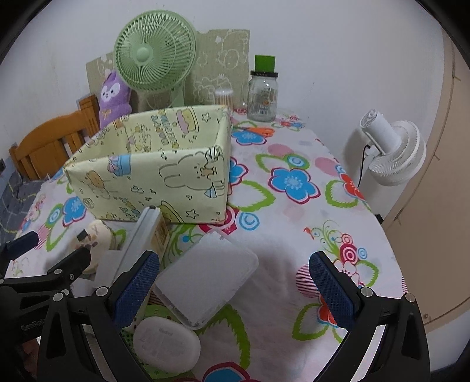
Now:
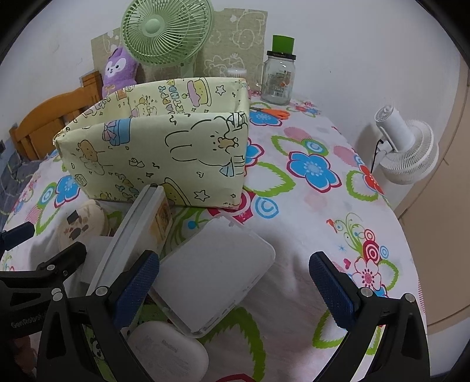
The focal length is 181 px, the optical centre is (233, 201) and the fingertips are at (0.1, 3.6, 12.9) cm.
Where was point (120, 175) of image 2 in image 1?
[124, 199]
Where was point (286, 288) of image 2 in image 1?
[267, 289]
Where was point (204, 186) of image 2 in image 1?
[193, 206]
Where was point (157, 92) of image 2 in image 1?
[150, 121]
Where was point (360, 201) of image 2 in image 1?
[339, 208]
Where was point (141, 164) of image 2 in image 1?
[140, 190]
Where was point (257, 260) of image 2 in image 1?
[243, 266]
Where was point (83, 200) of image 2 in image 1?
[90, 220]
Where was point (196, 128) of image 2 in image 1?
[182, 162]
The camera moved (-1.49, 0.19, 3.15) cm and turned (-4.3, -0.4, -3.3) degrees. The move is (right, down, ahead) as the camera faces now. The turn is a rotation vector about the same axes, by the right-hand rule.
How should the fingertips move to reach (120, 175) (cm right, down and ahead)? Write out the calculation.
Same point in image 1: (124, 199)
Lens distortion: too large to triangulate
Estimated depth ≈ 14.2 cm
Right of the camera ≈ -10.4 cm
Down from the camera ≈ -2.3 cm
From the fingertips = (right, down, depth) - fingertips = (-10.4, -2.3, 14.2) - (0.1, 3.6, 12.9) = (-10.5, -5.9, 1.3) cm
Between the fingers? no
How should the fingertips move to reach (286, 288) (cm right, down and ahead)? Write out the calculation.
Same point in image 1: (267, 289)
Lens distortion: too large to triangulate
Estimated depth ≈ 13.0 cm
Right of the camera ≈ 4.3 cm
Down from the camera ≈ 7.0 cm
From the fingertips = (right, down, depth) - fingertips = (4.3, 7.0, 13.0) - (0.1, 3.6, 12.9) = (4.2, 3.4, 0.1) cm
Between the fingers? no
